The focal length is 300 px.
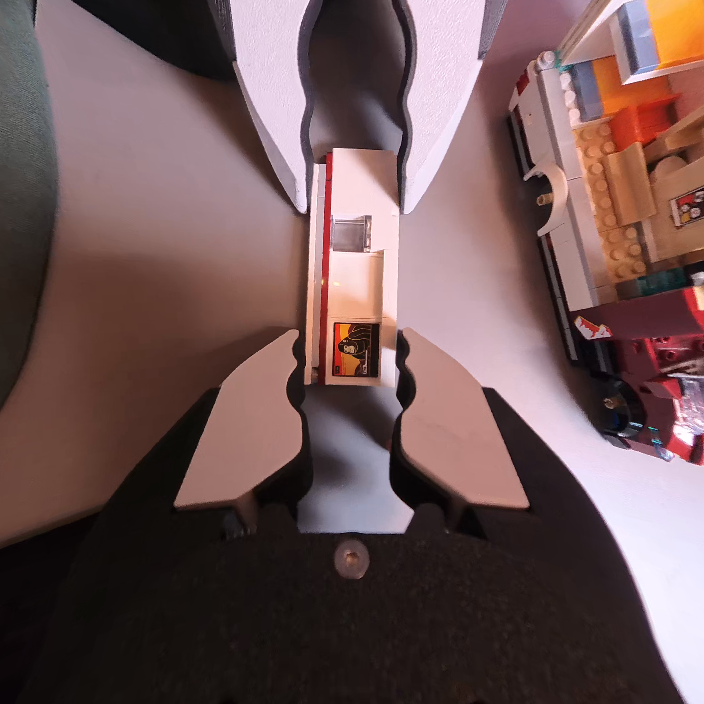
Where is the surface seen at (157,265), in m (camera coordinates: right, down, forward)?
(-0.095, -0.042, 0.145)

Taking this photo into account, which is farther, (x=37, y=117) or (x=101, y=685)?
(x=37, y=117)

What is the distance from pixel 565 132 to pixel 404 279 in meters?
0.090

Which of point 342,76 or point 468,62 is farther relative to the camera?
point 342,76

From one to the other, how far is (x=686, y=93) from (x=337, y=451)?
0.723 feet

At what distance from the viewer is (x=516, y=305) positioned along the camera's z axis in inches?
6.04

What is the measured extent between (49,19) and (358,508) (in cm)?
28.3

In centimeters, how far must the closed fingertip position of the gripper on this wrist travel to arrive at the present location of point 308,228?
5.8

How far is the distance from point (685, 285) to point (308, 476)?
15.8 centimetres

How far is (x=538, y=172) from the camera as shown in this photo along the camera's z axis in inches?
5.48

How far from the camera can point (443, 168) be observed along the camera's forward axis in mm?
152

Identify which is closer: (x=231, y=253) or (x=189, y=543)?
(x=189, y=543)

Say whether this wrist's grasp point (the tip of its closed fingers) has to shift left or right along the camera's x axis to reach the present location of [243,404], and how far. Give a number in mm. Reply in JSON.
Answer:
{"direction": "left", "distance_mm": 31}

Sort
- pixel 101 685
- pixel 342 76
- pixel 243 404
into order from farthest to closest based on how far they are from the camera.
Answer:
pixel 342 76 > pixel 243 404 > pixel 101 685

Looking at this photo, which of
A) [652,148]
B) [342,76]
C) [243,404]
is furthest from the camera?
[342,76]

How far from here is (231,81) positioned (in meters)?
0.148

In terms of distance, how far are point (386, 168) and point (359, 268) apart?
0.050 m

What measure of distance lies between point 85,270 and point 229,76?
11.8cm

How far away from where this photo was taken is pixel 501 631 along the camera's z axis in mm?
42

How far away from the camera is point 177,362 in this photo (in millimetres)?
145

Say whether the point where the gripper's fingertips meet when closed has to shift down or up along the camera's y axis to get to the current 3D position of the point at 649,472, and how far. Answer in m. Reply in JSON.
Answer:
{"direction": "down", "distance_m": 0.071}

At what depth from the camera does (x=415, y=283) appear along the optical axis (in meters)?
0.151

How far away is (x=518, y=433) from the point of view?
0.253 ft

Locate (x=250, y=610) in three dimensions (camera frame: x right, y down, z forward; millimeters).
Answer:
(-15, 38, 44)

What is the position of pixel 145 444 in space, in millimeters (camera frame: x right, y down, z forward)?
(-100, 45, 143)

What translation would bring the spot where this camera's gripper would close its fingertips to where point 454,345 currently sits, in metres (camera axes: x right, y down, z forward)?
(0.053, 0.005, 0.007)

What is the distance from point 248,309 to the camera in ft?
0.482
